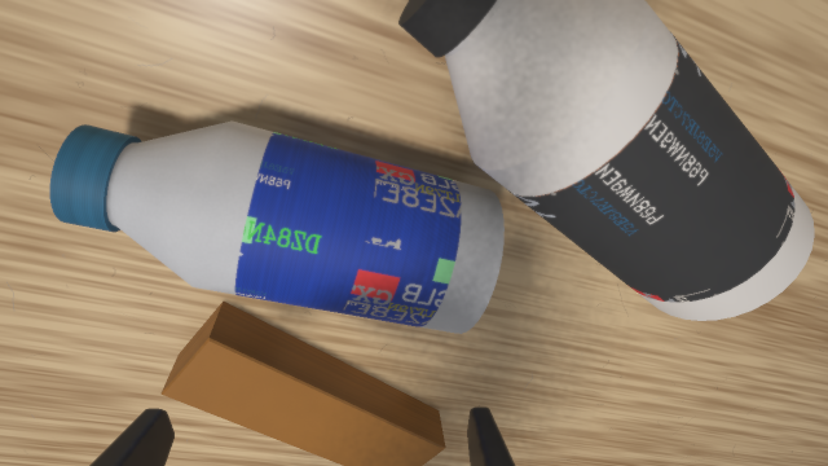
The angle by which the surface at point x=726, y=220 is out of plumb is 80 deg.
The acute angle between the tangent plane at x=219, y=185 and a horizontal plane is 42 deg.
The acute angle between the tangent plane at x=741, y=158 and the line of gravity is 50 deg.
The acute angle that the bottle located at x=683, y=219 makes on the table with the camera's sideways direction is 40 deg.
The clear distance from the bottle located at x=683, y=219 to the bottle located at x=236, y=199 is 0.5 centimeters.
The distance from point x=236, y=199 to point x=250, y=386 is 10.6 centimeters.
